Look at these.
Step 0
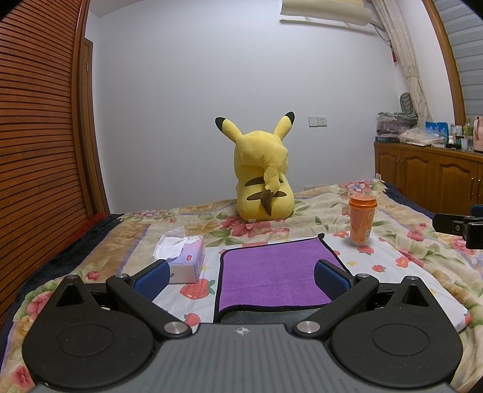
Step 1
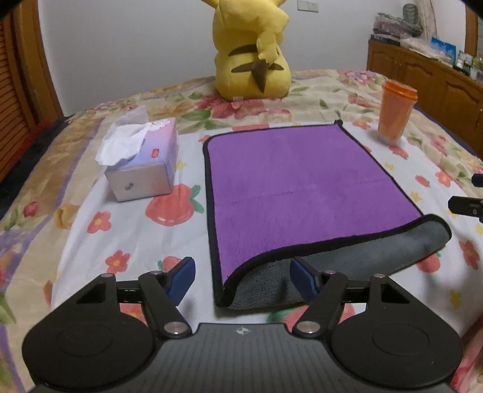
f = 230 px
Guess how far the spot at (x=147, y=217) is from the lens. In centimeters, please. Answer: Around 27.4 cm
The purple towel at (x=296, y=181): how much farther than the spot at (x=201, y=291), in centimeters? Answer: Around 10.6 cm
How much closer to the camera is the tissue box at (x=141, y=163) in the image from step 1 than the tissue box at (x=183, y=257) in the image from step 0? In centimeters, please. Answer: 23.0 cm
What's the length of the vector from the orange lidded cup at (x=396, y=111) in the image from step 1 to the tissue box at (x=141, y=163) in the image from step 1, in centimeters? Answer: Around 46.2 cm
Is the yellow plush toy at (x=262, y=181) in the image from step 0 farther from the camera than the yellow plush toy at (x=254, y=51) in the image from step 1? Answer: Yep
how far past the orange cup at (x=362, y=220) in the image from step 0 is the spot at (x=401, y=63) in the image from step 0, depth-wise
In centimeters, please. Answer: Around 78.0 cm
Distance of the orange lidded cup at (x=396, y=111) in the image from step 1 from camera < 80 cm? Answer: Yep
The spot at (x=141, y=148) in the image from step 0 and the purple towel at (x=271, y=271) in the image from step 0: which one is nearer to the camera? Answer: The purple towel at (x=271, y=271) in the image from step 0
